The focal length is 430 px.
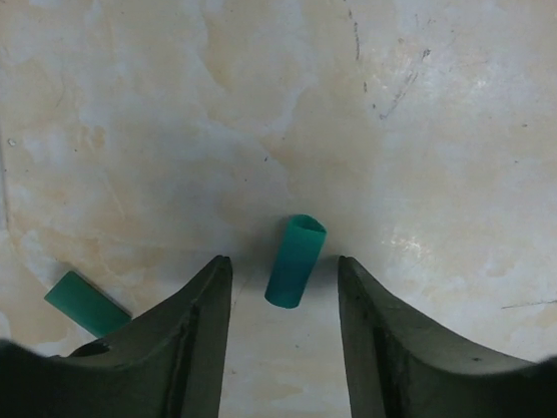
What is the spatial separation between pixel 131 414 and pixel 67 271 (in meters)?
0.121

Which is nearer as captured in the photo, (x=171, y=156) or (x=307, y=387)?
(x=171, y=156)

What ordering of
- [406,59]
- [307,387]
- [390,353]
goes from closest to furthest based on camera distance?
[390,353] < [406,59] < [307,387]

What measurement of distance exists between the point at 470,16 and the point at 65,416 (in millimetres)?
130

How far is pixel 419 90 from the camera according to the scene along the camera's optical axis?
128 mm

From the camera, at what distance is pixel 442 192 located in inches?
5.47

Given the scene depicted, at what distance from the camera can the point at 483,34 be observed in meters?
0.121

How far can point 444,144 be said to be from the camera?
13.3 cm

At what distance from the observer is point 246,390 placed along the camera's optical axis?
0.574 ft

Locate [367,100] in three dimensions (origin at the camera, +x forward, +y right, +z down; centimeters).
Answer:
(13.0, 2.7, -3.2)

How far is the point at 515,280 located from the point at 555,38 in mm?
79

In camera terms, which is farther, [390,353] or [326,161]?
[326,161]

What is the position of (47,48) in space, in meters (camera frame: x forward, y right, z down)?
(0.131, -0.069, -0.048)

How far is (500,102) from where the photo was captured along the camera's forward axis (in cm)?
12.7

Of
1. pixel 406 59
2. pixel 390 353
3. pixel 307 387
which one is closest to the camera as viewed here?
pixel 390 353

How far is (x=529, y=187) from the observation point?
0.136m

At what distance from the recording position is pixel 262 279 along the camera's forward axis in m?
0.155

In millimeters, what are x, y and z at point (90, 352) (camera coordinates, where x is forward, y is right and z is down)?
(72, -32, 24)

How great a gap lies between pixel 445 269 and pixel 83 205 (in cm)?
12.7

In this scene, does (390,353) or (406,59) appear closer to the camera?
(390,353)

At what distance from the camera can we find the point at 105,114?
0.449 ft

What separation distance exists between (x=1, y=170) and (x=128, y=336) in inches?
3.91

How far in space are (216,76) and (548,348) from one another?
153mm
